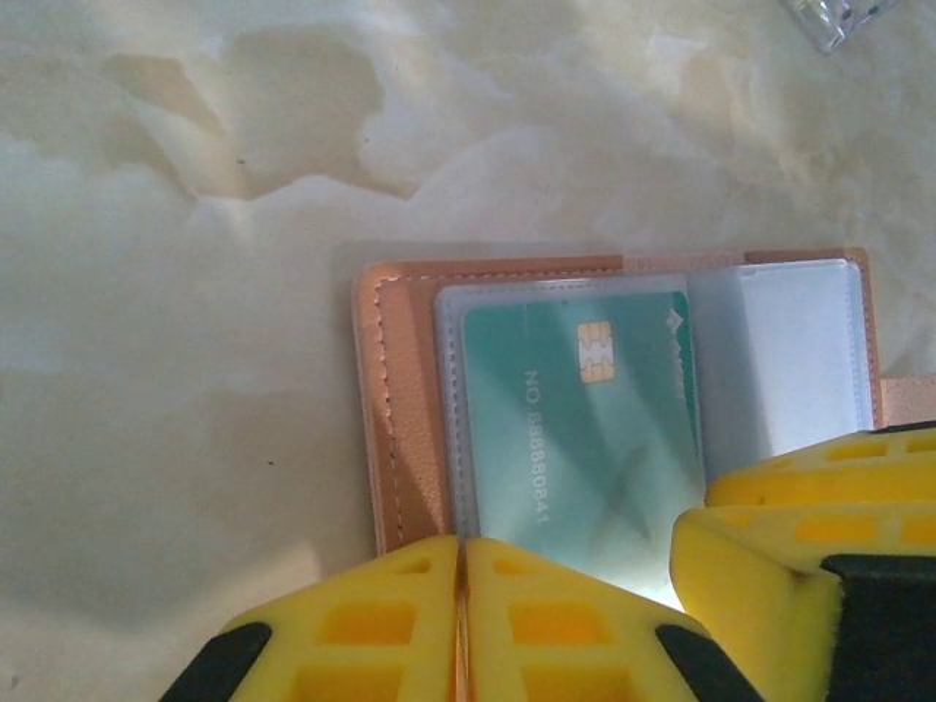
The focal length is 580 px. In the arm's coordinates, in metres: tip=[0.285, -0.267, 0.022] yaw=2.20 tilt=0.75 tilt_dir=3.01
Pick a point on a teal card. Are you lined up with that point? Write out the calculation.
Teal card: pixel (563, 424)
Where the gripper would land if lowered vertically: (437, 553)
Gap right in the picture ≈ 0.019 m
Gap up in the picture ≈ 0.022 m
Picture right, in the arm's axes = (cos(yaw), sin(yaw)) = (cos(2.20), sin(2.20)) = (-0.589, 0.808)
Picture up, in the arm's axes = (-sin(yaw), cos(yaw)) = (-0.808, -0.589)
Move = gap right * picture right + gap up * picture up = 0.019 * (-0.589, 0.808) + 0.022 * (-0.808, -0.589) = (-0.029, 0.002) m
Goal = tip + move = (0.285, -0.267) + (-0.029, 0.002) = (0.256, -0.265) m
Length of the move = sqrt((-0.029)^2 + 0.002^2) = 0.029 m
Lined up (within 0.02 m)? 0.029 >= 0.02, so no
